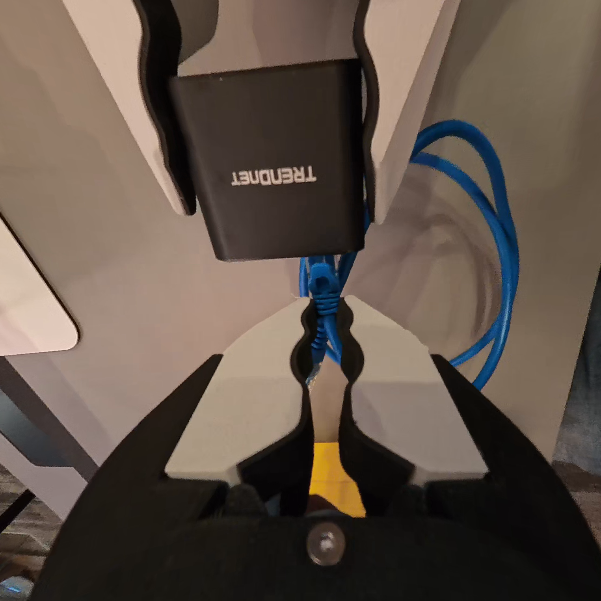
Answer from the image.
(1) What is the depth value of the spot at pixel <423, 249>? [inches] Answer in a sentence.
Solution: From where the picture was taken, the spot at pixel <423, 249> is about 8.9 in away.
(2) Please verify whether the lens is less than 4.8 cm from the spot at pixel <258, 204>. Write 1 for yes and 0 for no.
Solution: 0
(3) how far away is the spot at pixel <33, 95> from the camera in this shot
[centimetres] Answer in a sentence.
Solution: The depth of the spot at pixel <33, 95> is 24.3 cm.
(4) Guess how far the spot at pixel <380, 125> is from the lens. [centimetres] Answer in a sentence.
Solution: Along the camera's viewing axis, the spot at pixel <380, 125> is 8.4 cm out.
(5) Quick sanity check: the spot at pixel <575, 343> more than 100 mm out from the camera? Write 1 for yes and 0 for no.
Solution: 1
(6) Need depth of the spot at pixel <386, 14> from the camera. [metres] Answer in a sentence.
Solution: The distance from the camera to the spot at pixel <386, 14> is 0.072 m.
